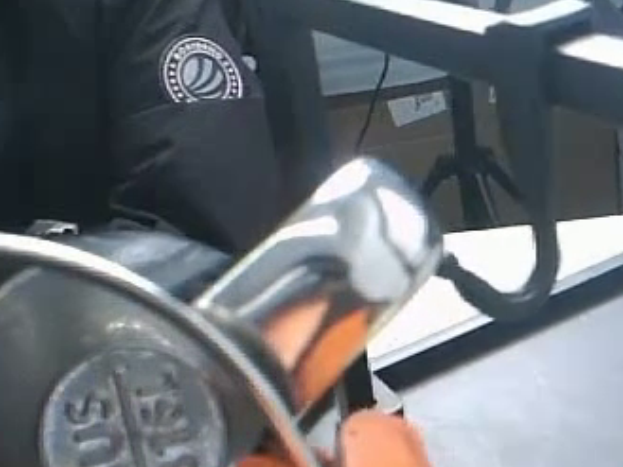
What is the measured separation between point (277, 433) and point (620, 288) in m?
0.297

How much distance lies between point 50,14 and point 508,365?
0.515m

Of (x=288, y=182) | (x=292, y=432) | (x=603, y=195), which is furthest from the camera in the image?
(x=603, y=195)

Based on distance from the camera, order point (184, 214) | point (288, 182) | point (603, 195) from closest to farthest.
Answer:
point (288, 182)
point (184, 214)
point (603, 195)

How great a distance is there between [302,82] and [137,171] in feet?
1.507

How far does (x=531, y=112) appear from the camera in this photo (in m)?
0.158

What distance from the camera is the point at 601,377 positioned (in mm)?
322

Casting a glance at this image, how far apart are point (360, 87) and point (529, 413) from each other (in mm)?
1458

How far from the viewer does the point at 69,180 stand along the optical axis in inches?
29.73

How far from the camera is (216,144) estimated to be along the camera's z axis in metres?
0.709

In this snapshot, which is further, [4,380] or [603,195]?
[603,195]

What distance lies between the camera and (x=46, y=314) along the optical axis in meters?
0.133

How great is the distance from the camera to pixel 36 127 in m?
0.748

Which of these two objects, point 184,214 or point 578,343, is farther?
point 184,214

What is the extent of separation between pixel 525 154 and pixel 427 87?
1.594 meters

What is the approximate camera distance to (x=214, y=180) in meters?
0.702

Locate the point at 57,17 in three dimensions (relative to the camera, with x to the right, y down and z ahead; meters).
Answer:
(-0.192, -0.164, 0.719)

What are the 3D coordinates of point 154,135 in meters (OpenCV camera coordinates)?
(-0.118, -0.074, 0.704)

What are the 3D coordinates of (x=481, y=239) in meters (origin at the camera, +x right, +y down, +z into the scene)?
(0.142, 0.005, 0.773)

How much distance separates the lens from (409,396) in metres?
0.331

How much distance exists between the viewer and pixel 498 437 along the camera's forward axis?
0.991ft

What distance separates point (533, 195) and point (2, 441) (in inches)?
3.76
